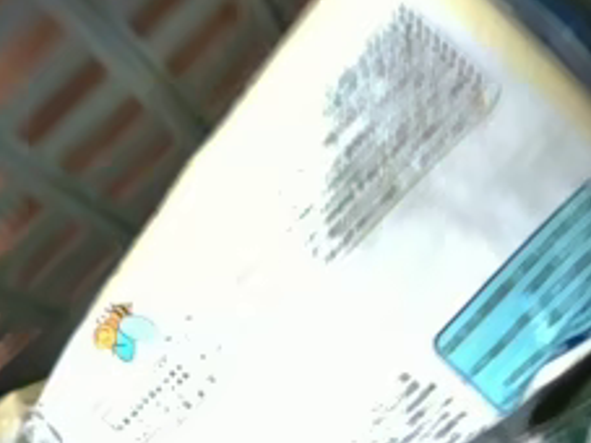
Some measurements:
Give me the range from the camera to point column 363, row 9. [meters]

The camera is 0.215 meters from point column 363, row 9.

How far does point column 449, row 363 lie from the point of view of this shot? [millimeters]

It's about 217 millimeters away.

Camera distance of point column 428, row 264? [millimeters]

Somewhere near 216 millimeters.

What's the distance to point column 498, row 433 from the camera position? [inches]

Close to 9.8 inches.

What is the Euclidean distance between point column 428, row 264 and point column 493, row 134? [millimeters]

Approximately 35 millimeters.

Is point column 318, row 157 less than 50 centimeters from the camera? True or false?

true

